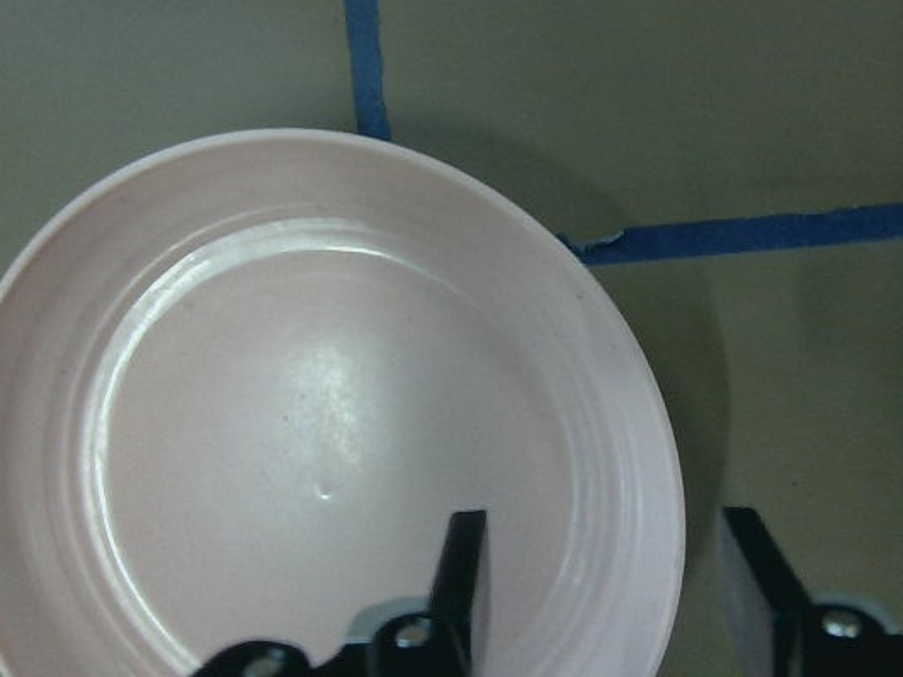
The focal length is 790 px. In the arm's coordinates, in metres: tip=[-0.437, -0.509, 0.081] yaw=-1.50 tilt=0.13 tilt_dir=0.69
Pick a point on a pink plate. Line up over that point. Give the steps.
Pink plate: pixel (288, 346)
Where the gripper would land: (603, 466)
Gap right in the picture ≈ -0.096 m
Gap up in the picture ≈ 0.036 m
Picture right, in the arm's axes = (cos(yaw), sin(yaw)) = (cos(-1.50), sin(-1.50)) = (0.071, -0.997)
Picture up, in the arm's axes = (-sin(yaw), cos(yaw)) = (0.997, 0.071)
Move = gap right × picture right + gap up × picture up = -0.096 × (0.071, -0.997) + 0.036 × (0.997, 0.071) = (0.029, 0.098) m
Target = tip + move = (-0.437, -0.509) + (0.029, 0.098) = (-0.408, -0.411) m
Distance to move = √(0.029² + 0.098²) = 0.102 m
Lined up already (within 0.02 m)? 0.102 ≥ 0.02, so no
